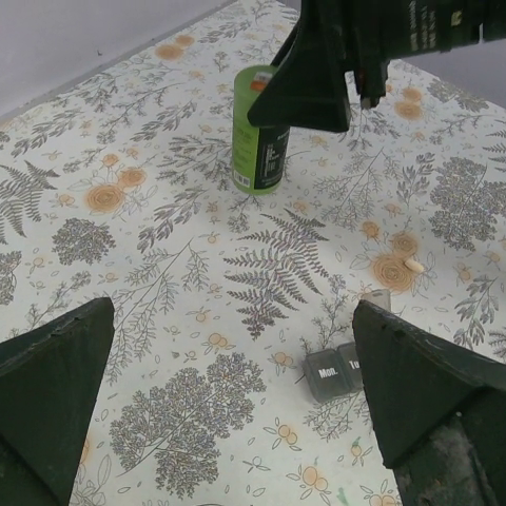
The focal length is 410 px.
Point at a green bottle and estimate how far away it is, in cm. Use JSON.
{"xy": [258, 148], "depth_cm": 34.6}
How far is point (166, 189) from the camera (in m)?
0.46
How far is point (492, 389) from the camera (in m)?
0.07
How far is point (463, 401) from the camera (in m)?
0.08
